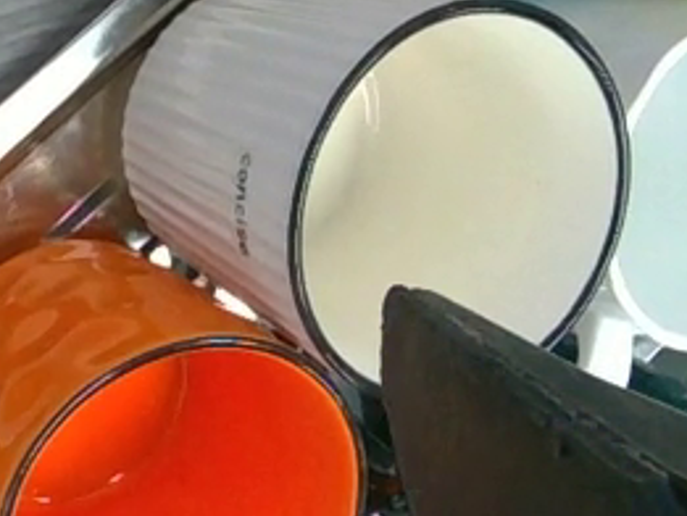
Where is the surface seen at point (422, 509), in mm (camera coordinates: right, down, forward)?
(8, 29, 141)

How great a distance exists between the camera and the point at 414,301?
14.3cm

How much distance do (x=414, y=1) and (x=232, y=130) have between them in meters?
0.047

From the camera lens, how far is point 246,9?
279 mm

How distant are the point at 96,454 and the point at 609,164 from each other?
154mm

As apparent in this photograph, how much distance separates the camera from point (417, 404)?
141 millimetres

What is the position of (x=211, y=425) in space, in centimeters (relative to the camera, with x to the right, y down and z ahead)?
(-3.6, 4.5, 31.0)

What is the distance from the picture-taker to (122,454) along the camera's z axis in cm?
32.0

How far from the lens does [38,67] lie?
0.287 metres

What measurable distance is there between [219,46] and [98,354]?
0.272 feet

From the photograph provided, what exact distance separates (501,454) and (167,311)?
5.74 inches

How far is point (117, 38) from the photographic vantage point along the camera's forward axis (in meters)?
0.291

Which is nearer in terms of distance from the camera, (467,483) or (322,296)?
(467,483)

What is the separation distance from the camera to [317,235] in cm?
32.7

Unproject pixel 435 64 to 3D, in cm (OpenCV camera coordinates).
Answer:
(2.2, -5.0, 30.1)

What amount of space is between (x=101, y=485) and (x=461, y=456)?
21.2 centimetres

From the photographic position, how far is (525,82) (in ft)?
0.909

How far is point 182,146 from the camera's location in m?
0.272

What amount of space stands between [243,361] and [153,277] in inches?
1.24
